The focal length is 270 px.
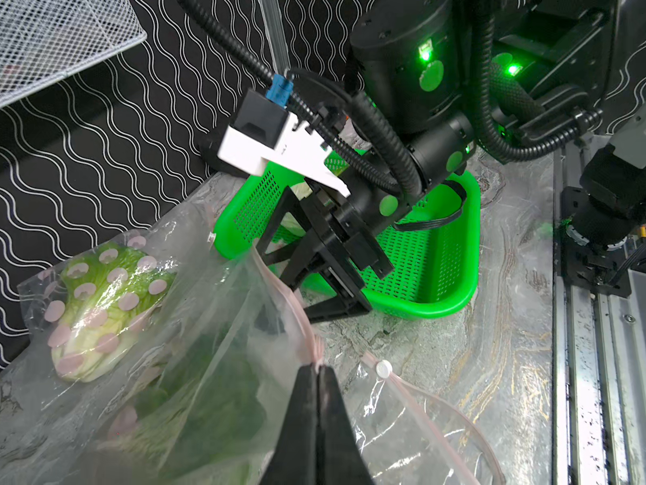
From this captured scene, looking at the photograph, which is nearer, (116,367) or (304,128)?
(304,128)

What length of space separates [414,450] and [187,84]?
750 mm

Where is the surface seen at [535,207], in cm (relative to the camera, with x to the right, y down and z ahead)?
(37.7, -6.0, 48.3)

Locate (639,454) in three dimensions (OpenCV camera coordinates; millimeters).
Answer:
(317, 198, 286)

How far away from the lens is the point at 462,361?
1.171 ft

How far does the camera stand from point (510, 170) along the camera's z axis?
542mm

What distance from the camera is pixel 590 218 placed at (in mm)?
399

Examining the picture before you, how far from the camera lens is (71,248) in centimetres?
50.1

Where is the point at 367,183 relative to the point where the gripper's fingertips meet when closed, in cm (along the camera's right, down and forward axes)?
(3.3, -8.6, 9.6)

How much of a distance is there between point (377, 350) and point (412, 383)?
0.183ft

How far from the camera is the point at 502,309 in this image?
38.7 cm

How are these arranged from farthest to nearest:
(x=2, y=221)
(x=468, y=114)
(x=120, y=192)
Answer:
(x=120, y=192), (x=2, y=221), (x=468, y=114)

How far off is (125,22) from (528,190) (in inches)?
27.77

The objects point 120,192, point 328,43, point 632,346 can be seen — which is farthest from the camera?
point 328,43

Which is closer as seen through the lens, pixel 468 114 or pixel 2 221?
pixel 468 114

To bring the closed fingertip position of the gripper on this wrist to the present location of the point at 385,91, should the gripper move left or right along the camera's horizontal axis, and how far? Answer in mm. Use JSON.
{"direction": "right", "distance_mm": 39}

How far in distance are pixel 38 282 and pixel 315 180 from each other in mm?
483

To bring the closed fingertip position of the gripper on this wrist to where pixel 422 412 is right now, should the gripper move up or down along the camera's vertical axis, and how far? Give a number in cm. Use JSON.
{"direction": "down", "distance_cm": 14.1}

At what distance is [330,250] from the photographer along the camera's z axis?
18.5cm

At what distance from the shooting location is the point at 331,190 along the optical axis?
204mm

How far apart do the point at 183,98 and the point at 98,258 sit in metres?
0.383

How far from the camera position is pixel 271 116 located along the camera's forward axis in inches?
6.04

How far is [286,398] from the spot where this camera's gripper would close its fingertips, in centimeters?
12.1

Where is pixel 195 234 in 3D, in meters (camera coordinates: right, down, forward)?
(-0.263, -0.017, 0.558)

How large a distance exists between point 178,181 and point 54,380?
41.1cm

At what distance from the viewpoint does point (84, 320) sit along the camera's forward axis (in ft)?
1.210

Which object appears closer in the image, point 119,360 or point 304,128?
point 304,128
